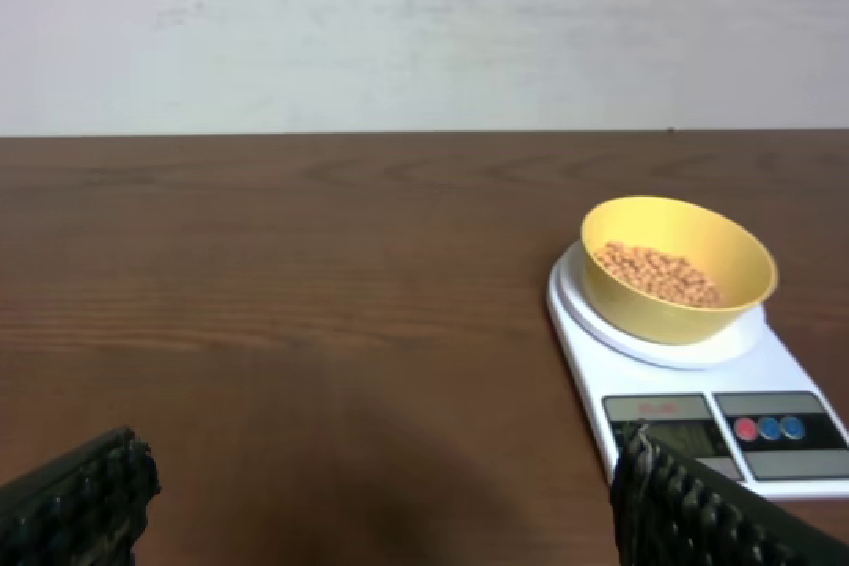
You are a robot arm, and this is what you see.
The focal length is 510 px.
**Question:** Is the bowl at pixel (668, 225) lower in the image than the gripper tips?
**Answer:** no

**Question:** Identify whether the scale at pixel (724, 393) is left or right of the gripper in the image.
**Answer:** right

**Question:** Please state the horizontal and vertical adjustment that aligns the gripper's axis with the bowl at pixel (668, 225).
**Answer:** 210 millimeters to the right / 56 millimeters down

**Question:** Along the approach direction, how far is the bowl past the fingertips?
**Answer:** 289 millimeters

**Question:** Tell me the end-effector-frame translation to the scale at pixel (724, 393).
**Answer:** 213 millimeters to the right / 132 millimeters down / 187 millimeters forward

